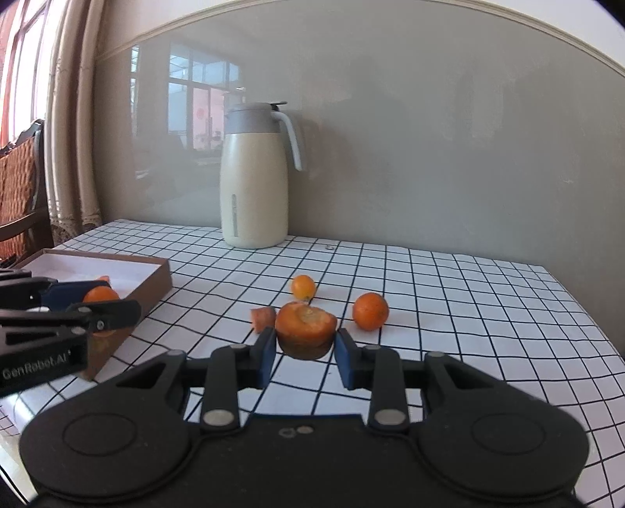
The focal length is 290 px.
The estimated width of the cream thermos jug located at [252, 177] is 12.5 centimeters.
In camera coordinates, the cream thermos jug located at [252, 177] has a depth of 49.3 centimeters.
